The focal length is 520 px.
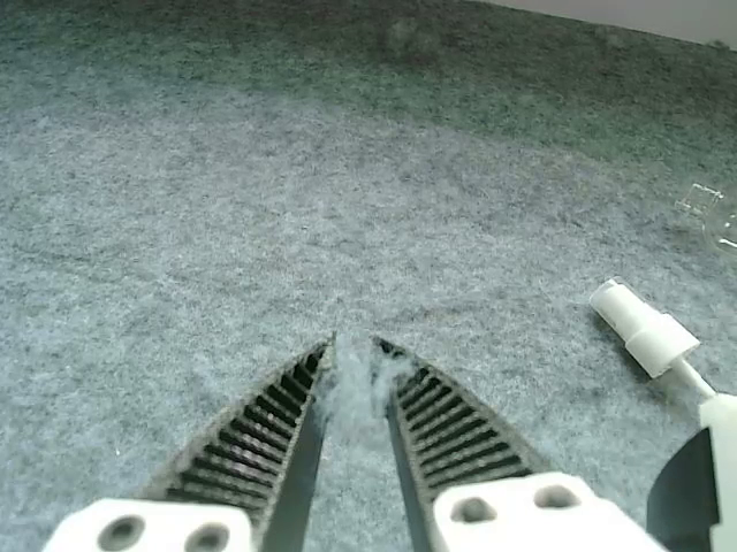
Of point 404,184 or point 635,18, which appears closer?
point 404,184

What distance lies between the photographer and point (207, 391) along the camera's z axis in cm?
20.3

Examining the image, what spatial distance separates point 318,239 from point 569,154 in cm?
17.9

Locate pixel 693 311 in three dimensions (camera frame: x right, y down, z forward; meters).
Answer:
(0.161, 0.019, 0.258)

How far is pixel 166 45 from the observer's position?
36.8 cm

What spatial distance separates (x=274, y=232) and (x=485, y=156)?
14.4 cm

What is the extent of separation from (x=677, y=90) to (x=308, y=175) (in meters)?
0.307

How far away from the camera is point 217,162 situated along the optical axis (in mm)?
292

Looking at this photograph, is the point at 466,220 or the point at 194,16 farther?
the point at 194,16

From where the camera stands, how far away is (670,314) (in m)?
0.255

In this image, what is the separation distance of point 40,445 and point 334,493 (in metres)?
0.105

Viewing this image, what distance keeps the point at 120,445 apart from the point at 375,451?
0.302 feet

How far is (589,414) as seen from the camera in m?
0.215

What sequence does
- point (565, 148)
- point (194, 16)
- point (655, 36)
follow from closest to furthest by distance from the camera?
point (565, 148)
point (194, 16)
point (655, 36)

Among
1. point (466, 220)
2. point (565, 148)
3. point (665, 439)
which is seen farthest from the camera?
point (565, 148)

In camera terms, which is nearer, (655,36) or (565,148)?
(565,148)

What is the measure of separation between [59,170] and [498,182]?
0.793 ft

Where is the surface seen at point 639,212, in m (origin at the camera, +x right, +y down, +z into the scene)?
(0.157, -0.035, 0.303)

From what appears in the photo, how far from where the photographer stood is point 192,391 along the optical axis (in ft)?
0.664

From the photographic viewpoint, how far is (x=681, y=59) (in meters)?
0.437

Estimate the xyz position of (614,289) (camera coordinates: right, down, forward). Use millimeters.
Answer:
(119, 8, 253)

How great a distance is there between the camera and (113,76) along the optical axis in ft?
1.106

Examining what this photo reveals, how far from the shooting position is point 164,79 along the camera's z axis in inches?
13.37
